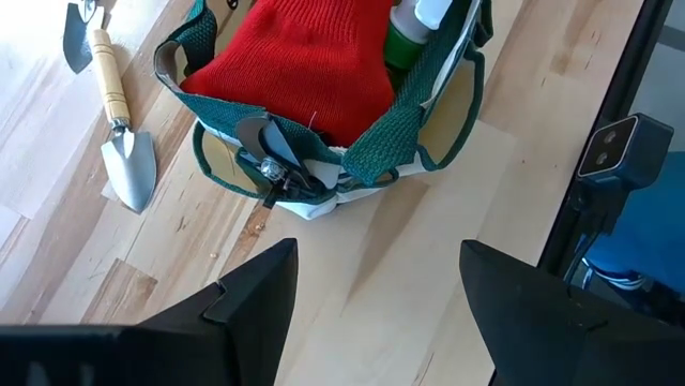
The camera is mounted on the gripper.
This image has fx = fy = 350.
How far is the bag located at column 386, row 150 laterally from where the fingertips are in mm? No need to be exact. Return JSON. Count right as positive. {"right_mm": 6}
How far should the fingers shift up or down, in the wrist frame, to be in line with the bag located at column 386, row 150 in mm? No need to be exact. Return JSON. Use signs: + is up. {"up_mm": 26}
